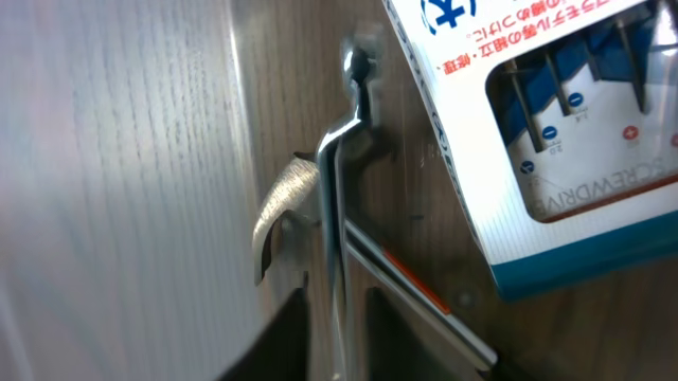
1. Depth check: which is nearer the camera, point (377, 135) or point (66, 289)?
I'd say point (377, 135).
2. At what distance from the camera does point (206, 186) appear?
Depth: 14.0 cm.
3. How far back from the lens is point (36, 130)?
14.6 cm or so.
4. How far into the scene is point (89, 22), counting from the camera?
I'd say 13.2 cm.
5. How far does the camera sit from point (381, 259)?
13.0 cm or so.
